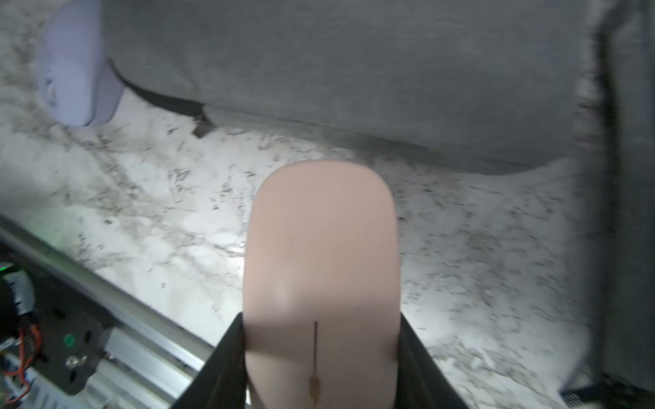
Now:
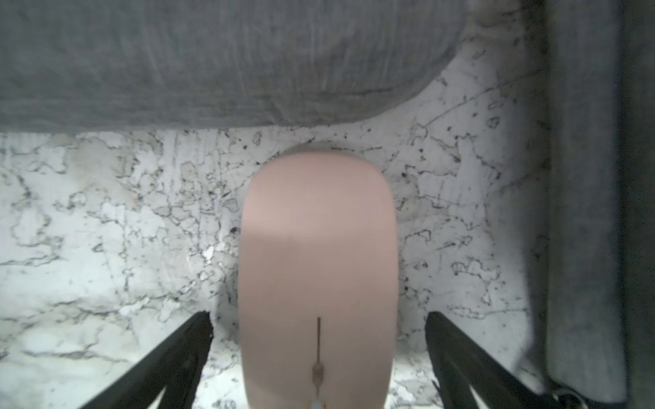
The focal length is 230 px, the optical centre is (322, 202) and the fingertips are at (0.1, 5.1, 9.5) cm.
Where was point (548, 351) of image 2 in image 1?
[605, 352]
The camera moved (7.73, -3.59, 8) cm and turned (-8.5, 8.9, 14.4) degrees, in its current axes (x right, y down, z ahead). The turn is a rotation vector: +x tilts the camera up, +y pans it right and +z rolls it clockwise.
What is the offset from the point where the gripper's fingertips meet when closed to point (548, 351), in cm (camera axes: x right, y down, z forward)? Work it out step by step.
In image 1: (605, 352)
Lens distortion: small
With the camera's turn undone = (605, 352) rotated by (8.5, -8.9, -14.4) degrees = (535, 235)
Disparity in y = 235 - 351 = -116 px
Pixels from centre = 235 - 202 = 33 px
Depth = (focal length * move down - pixels from centre * move ahead) / disparity = (230 * (-3.59) - 33 * 8) / (-116) = (-825.7 - 264) / (-116) = -1089.7 / (-116) = 9.4 cm
Right of the camera ≈ 9.3 cm
Down from the camera ≈ 5.7 cm
From the fingertips = (right, down, depth) - fingertips = (9.3, 5.7, 9.4) - (0.1, 5.1, 9.5) = (9.2, 0.6, -0.1) cm
Would the fingertips close on that exact spot? no
